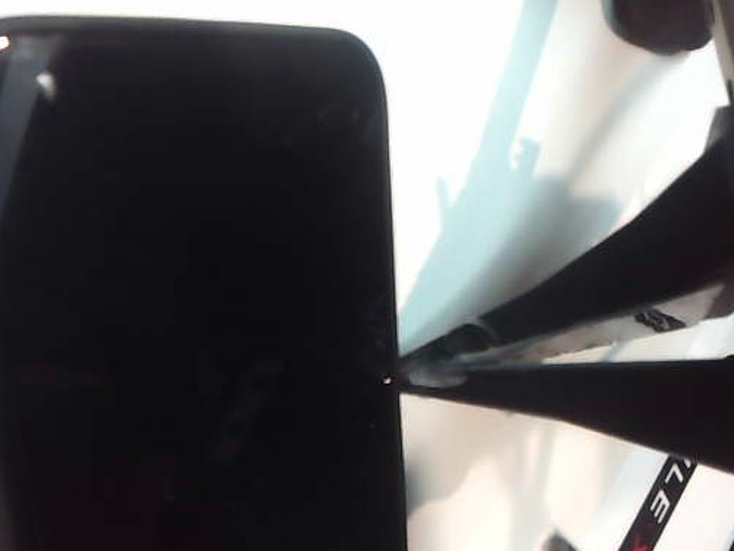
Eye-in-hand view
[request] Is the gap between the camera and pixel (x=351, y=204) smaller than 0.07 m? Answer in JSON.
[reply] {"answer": false}
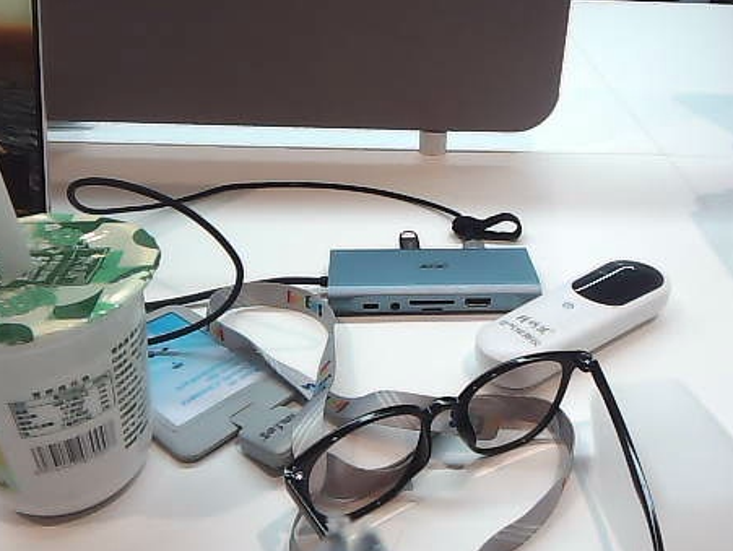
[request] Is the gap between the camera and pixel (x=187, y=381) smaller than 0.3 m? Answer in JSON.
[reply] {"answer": false}
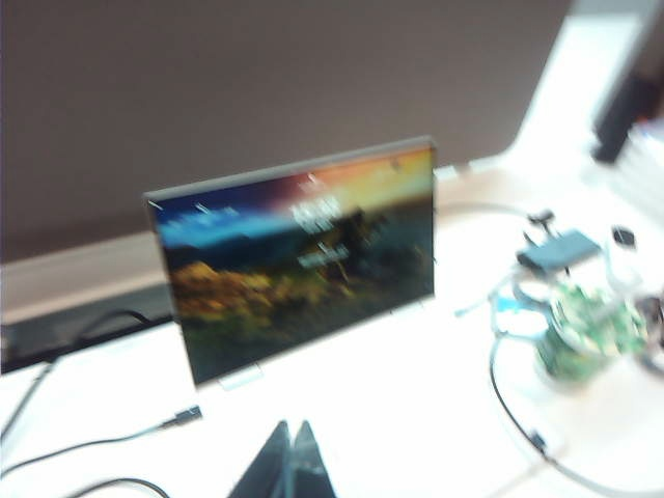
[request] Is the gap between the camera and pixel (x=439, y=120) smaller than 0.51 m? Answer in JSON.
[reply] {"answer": false}
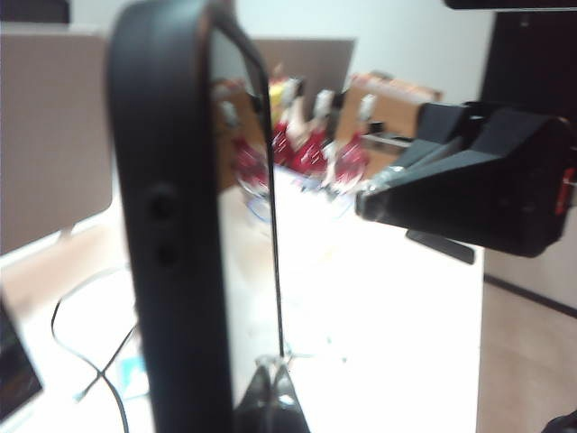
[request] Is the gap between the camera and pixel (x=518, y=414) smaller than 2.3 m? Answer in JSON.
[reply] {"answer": true}
